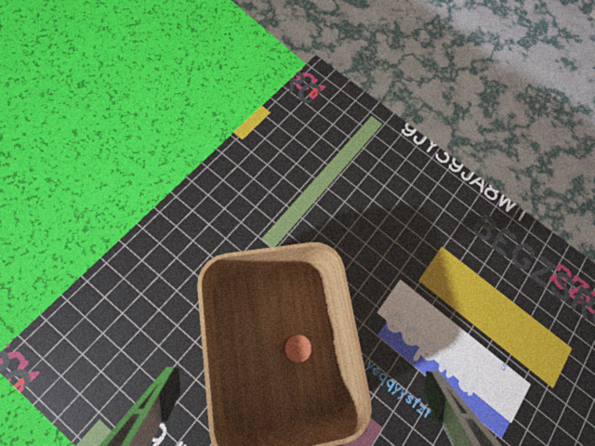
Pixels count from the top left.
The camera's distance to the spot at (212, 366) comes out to 265 mm.
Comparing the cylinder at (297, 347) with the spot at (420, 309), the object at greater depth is the spot at (420, 309).
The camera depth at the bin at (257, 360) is 322 mm.
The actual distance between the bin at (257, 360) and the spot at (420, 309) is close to 166 mm.
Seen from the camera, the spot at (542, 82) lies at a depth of 1349 mm.
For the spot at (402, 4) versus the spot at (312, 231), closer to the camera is the spot at (312, 231).
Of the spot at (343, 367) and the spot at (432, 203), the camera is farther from the spot at (432, 203).
